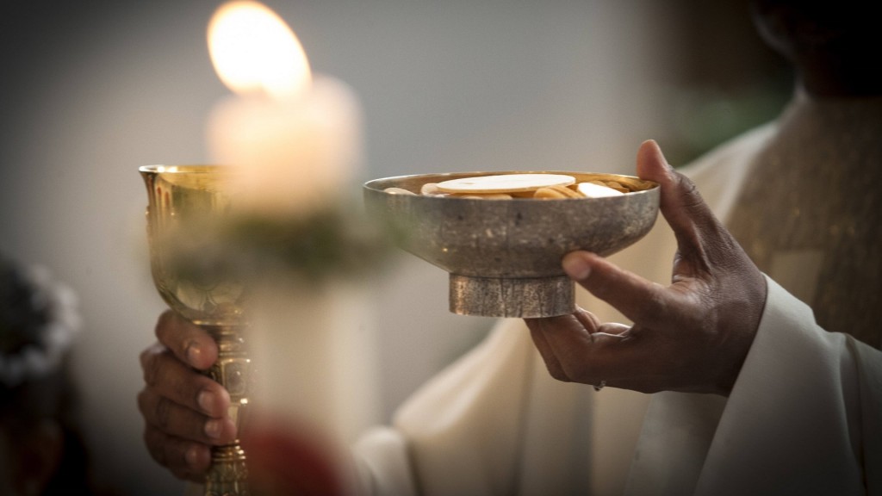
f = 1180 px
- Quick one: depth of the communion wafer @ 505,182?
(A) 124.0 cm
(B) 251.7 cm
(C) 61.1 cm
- C
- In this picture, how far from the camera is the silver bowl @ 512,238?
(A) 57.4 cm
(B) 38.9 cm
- A
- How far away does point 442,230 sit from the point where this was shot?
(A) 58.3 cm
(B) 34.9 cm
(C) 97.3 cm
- A
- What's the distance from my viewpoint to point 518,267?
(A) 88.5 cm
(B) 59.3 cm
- B
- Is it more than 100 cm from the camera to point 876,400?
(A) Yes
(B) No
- B
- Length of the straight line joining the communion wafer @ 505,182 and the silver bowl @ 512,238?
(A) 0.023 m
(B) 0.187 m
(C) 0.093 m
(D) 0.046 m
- D
